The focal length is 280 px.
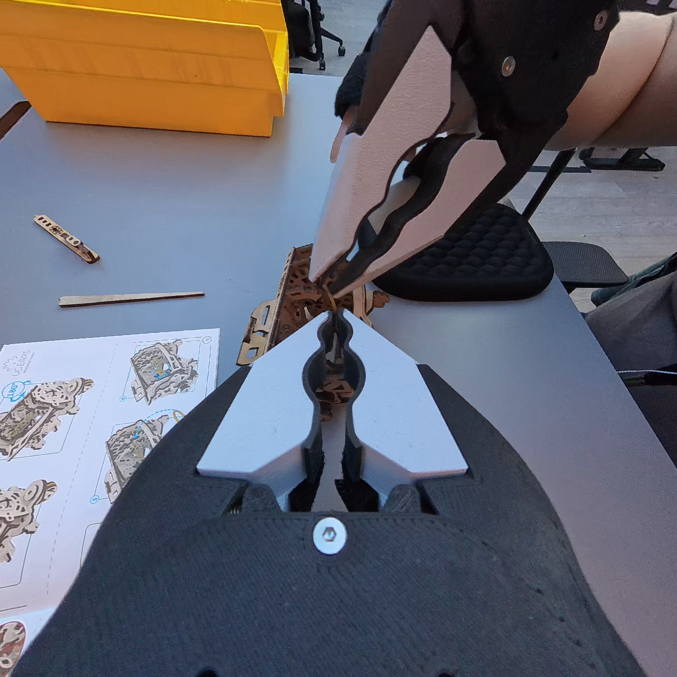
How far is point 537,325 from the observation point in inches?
9.87

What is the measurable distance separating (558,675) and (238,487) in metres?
0.06

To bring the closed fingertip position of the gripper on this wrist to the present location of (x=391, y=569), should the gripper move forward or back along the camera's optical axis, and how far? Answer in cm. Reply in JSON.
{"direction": "back", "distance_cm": 10.7}

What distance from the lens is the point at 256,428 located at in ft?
0.24

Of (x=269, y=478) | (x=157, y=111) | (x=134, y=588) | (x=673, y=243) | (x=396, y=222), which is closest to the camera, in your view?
(x=134, y=588)

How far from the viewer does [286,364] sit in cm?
9.7

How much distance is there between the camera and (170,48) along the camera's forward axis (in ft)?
0.93

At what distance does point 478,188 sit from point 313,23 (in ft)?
6.79

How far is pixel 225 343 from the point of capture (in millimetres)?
214

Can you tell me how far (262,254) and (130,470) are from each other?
19.0 cm

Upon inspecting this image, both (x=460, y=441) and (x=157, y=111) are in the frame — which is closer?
(x=460, y=441)

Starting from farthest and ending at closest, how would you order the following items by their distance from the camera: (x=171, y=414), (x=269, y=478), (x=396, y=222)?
(x=171, y=414)
(x=396, y=222)
(x=269, y=478)

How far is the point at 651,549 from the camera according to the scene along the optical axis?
0.17m

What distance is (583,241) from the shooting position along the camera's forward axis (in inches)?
59.52

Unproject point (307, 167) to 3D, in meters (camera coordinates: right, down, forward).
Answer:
(-0.038, -0.205, 0.342)

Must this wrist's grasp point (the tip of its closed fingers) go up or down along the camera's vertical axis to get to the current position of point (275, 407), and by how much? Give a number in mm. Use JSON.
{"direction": "down", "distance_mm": 34}

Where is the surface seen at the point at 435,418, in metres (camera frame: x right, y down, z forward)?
(0.026, 0.022, 0.077)

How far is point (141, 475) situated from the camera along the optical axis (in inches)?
2.52

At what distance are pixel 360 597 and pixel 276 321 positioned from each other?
120mm

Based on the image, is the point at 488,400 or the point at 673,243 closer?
the point at 488,400

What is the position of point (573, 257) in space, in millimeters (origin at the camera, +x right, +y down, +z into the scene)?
(403, -139, 486)

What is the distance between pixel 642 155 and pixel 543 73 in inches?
122.70

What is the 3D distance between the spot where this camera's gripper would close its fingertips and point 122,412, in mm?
152

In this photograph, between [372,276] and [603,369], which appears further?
[603,369]

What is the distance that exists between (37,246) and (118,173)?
0.12m

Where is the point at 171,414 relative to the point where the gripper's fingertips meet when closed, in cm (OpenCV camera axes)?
(-10.7, 6.3, 3.0)

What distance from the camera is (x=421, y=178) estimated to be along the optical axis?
0.463ft
